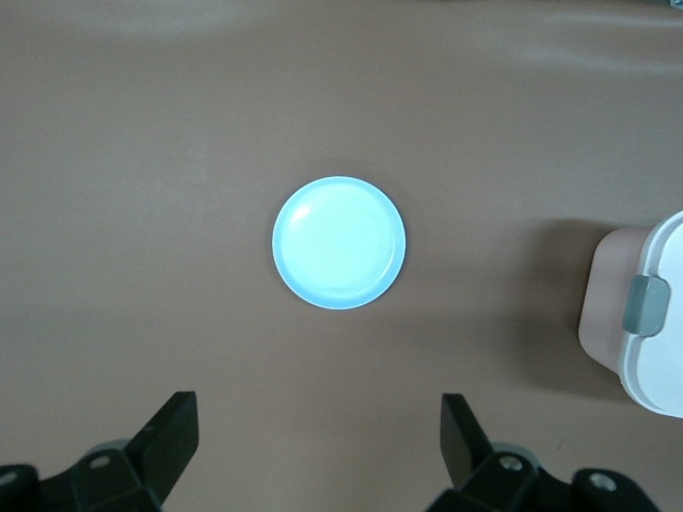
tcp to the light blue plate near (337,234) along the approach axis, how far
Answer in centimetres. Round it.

43 centimetres along the approach axis.

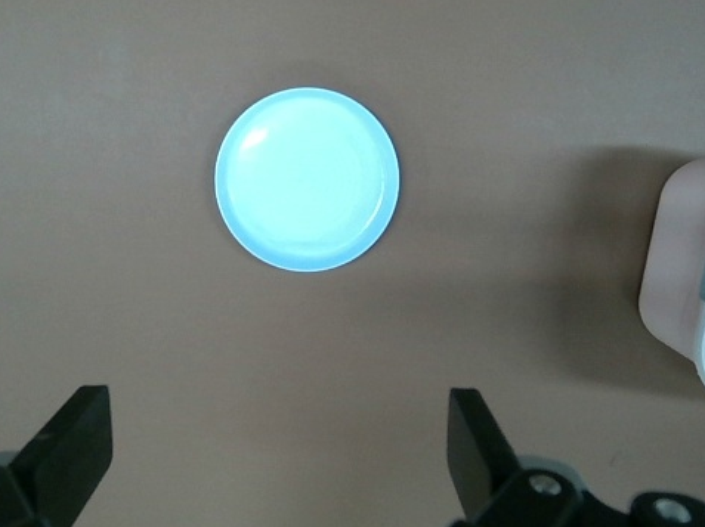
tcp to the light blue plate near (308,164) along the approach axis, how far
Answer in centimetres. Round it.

43 centimetres along the approach axis.

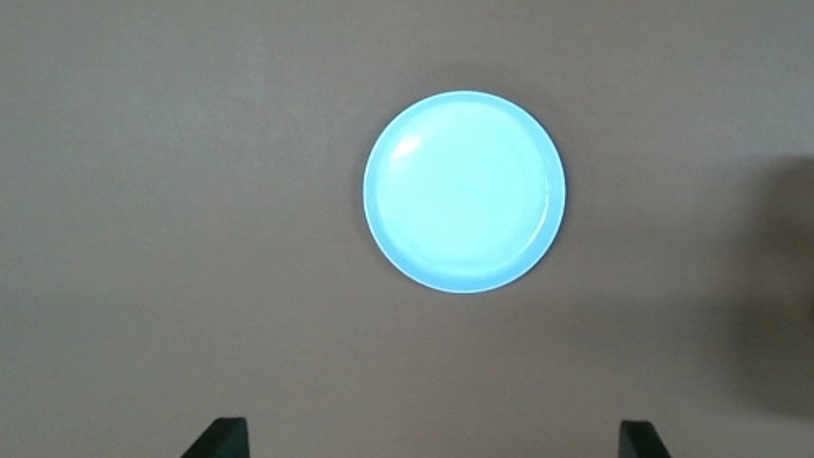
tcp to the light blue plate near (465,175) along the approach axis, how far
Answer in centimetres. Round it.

43 centimetres along the approach axis.

